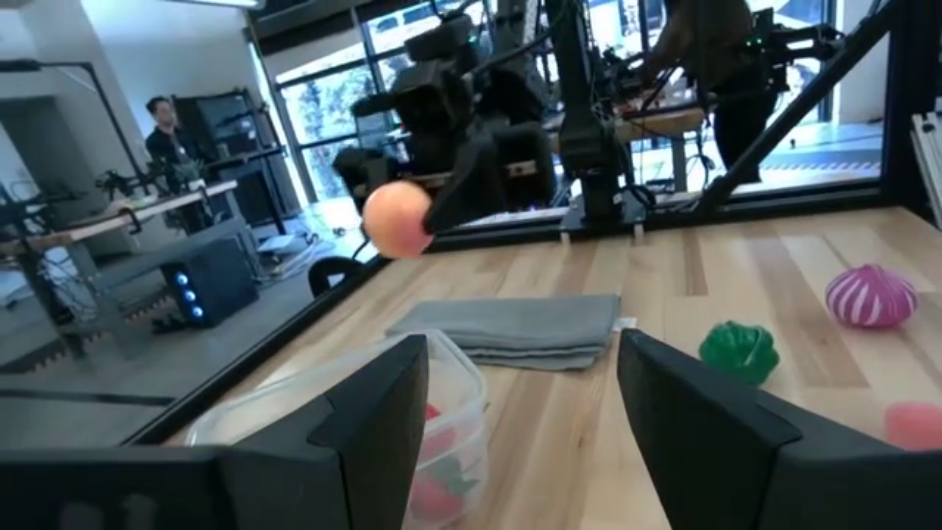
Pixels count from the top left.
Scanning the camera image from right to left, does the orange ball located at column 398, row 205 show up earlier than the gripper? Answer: No.
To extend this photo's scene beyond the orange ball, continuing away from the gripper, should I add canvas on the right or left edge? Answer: Left.
